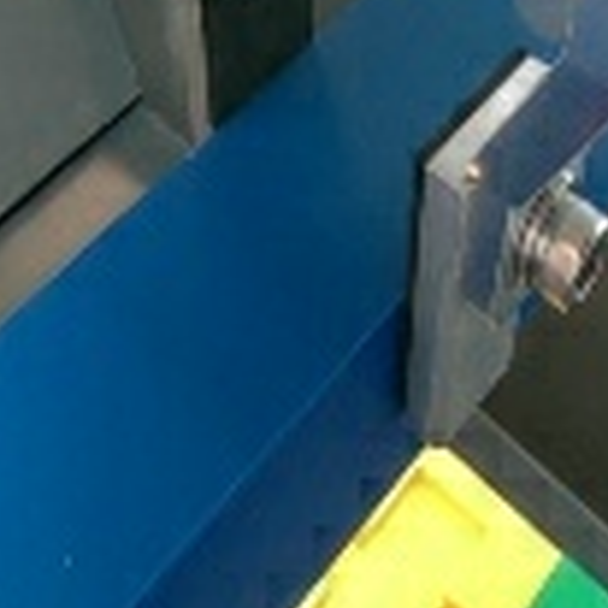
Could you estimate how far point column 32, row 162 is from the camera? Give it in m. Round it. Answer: 0.58 meters.
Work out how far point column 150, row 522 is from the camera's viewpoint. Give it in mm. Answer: 115 millimeters.
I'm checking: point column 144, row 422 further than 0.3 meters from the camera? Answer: No.
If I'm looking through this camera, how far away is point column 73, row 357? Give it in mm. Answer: 131 millimeters.
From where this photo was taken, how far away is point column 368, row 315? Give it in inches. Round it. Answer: 5 inches.
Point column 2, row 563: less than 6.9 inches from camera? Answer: Yes.
